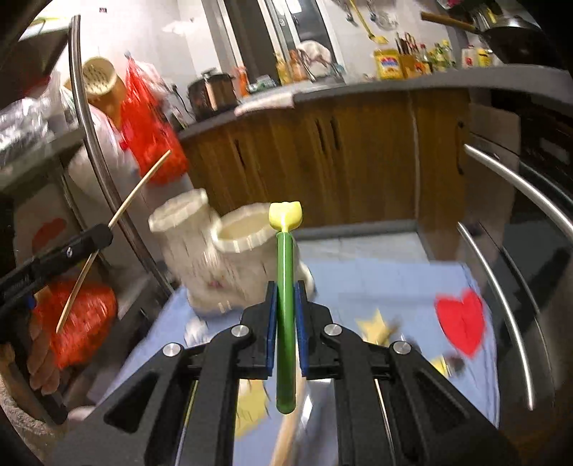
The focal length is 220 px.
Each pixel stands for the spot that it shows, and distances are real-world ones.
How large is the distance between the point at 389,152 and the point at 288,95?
1.685 ft

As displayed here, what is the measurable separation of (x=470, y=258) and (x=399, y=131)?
2.072 feet

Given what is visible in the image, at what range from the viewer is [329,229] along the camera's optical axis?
3.905 ft

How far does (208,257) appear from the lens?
0.235 meters

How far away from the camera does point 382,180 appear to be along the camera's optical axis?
95.7 cm

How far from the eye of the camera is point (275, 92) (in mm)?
1298

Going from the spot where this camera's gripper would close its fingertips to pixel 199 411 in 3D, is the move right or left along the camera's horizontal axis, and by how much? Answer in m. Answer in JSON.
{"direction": "left", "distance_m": 0.023}

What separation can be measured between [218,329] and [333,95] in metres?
0.920

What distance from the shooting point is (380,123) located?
80.9 centimetres

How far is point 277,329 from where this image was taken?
0.339 ft

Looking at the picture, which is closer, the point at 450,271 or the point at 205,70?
the point at 450,271

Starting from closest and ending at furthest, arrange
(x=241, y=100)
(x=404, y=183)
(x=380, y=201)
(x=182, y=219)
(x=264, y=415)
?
(x=264, y=415) < (x=182, y=219) < (x=404, y=183) < (x=380, y=201) < (x=241, y=100)

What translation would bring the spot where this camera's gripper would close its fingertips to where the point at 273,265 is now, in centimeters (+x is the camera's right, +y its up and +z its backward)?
(-1.2, 0.6, -9.0)

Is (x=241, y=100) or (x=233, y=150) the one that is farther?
(x=241, y=100)

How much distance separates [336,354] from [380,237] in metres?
1.177

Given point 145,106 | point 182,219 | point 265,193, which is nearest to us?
point 182,219

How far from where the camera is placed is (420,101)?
607 millimetres

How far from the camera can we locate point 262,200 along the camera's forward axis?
117.3 cm

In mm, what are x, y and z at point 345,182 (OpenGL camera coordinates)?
(294, 251, -1013)

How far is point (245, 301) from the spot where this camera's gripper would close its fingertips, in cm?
14.2

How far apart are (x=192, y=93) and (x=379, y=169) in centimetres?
107.2

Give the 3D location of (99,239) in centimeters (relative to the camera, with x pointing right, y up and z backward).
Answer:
(-14.1, -0.3, -12.4)

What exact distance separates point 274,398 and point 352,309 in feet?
0.443

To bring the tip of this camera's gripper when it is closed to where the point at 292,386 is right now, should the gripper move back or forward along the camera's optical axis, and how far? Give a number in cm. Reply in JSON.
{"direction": "back", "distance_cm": 4.2}

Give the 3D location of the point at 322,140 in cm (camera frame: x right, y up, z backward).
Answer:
(17.4, 42.6, -92.1)

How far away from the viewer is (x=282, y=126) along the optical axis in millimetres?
920

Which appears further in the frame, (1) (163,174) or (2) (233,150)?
(2) (233,150)
